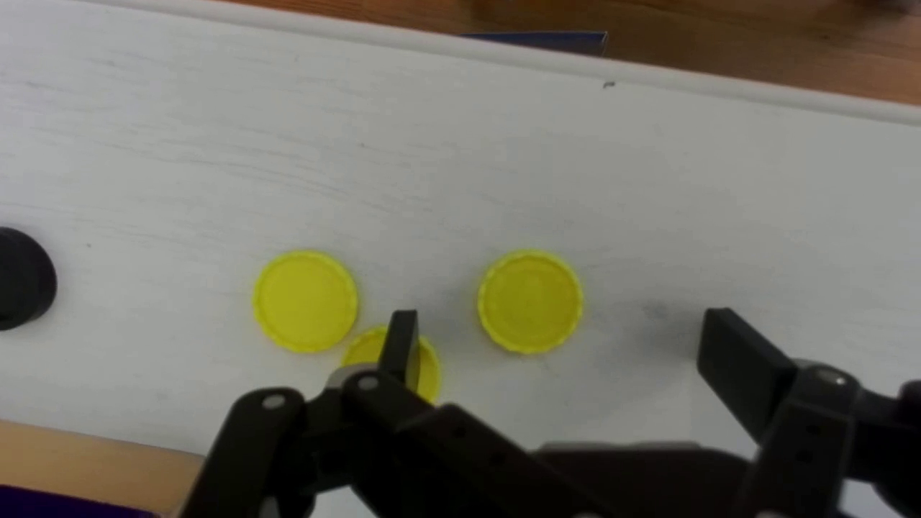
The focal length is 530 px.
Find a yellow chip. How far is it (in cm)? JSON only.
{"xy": [531, 301], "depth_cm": 16.1}
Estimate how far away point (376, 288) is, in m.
0.16
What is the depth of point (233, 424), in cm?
10.0
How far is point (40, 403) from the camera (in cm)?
17.4
